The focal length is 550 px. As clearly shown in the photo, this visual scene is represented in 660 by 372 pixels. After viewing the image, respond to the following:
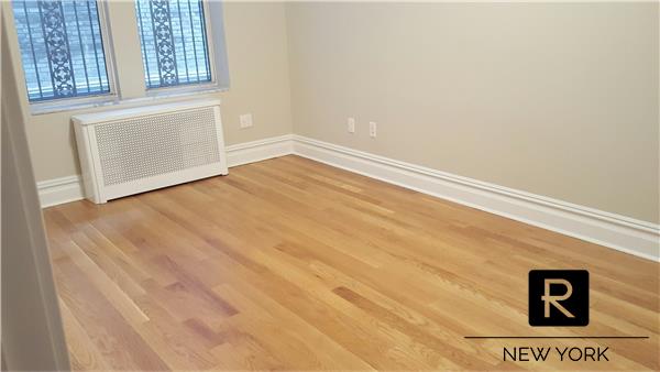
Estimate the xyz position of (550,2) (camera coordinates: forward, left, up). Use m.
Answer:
(2.75, -1.11, 0.92)

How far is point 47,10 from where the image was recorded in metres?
3.61

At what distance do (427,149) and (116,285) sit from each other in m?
2.08

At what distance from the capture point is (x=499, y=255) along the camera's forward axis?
2.70 metres

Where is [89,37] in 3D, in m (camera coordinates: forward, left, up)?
(3.82, 1.67, 1.03)

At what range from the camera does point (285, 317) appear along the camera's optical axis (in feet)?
7.30

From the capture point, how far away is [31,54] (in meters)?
3.60

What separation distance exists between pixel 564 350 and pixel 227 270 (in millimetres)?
1521

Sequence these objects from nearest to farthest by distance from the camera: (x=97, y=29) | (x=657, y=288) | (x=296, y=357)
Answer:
1. (x=296, y=357)
2. (x=657, y=288)
3. (x=97, y=29)

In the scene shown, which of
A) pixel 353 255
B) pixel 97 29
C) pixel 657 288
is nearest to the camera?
pixel 657 288

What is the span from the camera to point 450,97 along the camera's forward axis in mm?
3371

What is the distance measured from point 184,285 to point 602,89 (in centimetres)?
219

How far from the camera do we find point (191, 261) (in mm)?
2777

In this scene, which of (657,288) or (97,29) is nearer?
(657,288)

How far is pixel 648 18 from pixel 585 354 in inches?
59.0

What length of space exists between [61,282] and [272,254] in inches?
39.6

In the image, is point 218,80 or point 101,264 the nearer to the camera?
point 101,264

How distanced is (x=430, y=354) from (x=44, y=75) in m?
3.16

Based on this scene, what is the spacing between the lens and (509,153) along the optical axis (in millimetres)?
3129

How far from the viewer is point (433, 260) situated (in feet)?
8.80

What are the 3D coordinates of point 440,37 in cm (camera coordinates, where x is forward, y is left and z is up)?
(333, -67, 90)

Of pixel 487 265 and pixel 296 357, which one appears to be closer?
pixel 296 357

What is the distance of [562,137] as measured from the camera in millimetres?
2857
